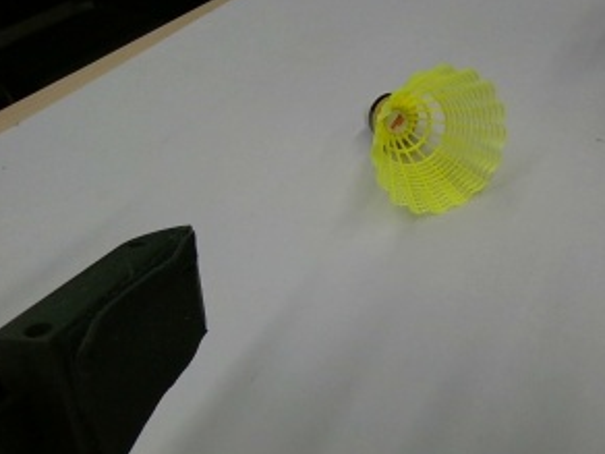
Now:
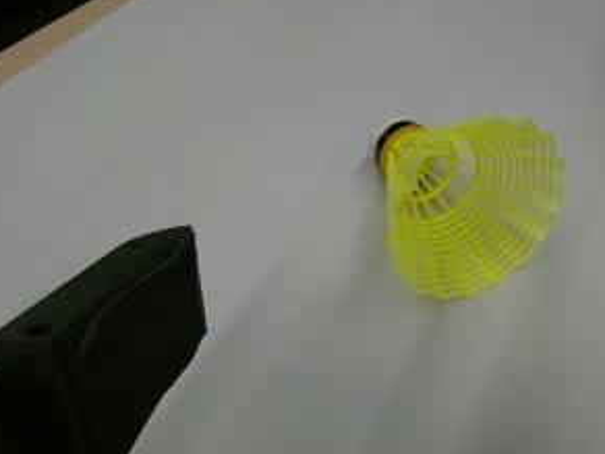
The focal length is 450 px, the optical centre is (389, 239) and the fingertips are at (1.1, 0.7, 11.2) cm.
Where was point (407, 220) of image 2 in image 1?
[391, 163]
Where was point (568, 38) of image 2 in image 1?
[534, 41]
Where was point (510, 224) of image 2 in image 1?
[471, 164]
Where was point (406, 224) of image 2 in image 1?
[391, 165]
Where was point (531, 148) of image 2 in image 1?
[479, 97]
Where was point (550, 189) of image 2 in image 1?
[497, 131]
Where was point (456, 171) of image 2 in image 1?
[431, 128]
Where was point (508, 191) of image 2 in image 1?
[468, 138]
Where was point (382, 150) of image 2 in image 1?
[372, 115]
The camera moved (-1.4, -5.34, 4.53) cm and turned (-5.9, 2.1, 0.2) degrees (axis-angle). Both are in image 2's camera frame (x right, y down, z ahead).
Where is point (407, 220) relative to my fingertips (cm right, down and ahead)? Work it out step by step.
In image 1: (391, 163)
Lens distortion: small
With the camera's turn undone = (391, 163) rotated by (5.9, -2.1, -0.2) degrees = (374, 114)
Parallax in y = 114 - 220 = -106 px
Pixels from centre = 114 - 239 = -125 px
Depth = (focal length * move down - pixels from centre * move ahead) / parallax = (450 * (-5.34) - (-125) * 4.53) / (-106) = (-2403 - (-566.25)) / (-106) = -1836.75 / (-106) = 17.3 cm
Right of the camera = (x - centre x) * depth / focal length = (407 - 389) * 17.3 / 450 = 0.7 cm
Down from the camera = (y - centre y) * depth / focal length = (220 - 239) * 17.3 / 450 = -0.7 cm
Offset = (right, down, depth) - fingertips = (0.7, -0.7, 17.3) - (1.1, 0.7, 11.2) = (-0.4, -1.4, 6.1) cm
Would the fingertips close on that exact spot? no
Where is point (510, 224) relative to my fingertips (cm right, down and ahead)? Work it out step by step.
In image 1: (471, 164)
Lens distortion: small
With the camera's turn undone = (471, 164) rotated by (5.9, -2.1, -0.2) degrees = (455, 116)
Parallax in y = 116 - 224 = -108 px
Pixels from centre = 116 - 239 = -123 px
Depth = (focal length * move down - pixels from centre * move ahead) / parallax = (450 * (-5.34) - (-123) * 4.53) / (-108) = (-2403 - (-557.19)) / (-108) = -1845.81 / (-108) = 17.1 cm
Right of the camera = (x - centre x) * depth / focal length = (510 - 389) * 17.1 / 450 = 4.6 cm
Down from the camera = (y - centre y) * depth / focal length = (224 - 239) * 17.1 / 450 = -0.6 cm
Offset = (right, down, depth) - fingertips = (4.6, -0.6, 17.1) - (1.1, 0.7, 11.2) = (3.5, -1.3, 5.9) cm
Would the fingertips close on that exact spot? no
